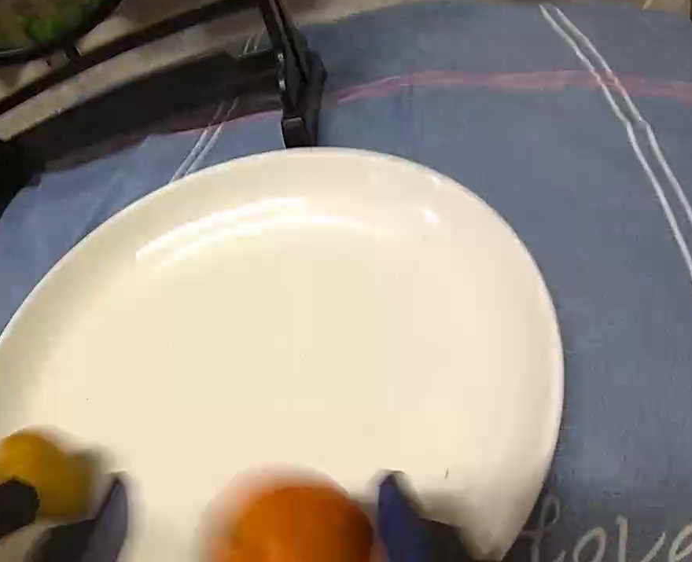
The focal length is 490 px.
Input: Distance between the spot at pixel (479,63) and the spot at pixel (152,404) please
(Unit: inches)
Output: 12.6 inches
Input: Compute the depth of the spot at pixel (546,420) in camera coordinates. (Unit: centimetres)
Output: 12.6 centimetres
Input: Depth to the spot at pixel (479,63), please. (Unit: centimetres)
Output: 33.0 centimetres
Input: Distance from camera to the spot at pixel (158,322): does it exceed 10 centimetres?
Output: yes
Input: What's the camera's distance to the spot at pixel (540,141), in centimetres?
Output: 25.2 centimetres
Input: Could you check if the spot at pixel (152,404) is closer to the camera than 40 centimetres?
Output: yes
